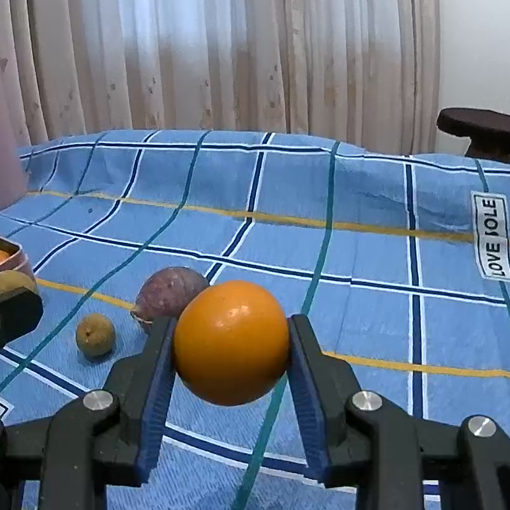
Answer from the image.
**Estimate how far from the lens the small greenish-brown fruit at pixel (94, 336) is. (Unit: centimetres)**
22.2 centimetres

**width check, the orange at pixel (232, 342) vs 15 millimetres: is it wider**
Yes

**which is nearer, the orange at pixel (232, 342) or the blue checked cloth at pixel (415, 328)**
The orange

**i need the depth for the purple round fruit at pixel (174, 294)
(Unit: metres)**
0.215 metres

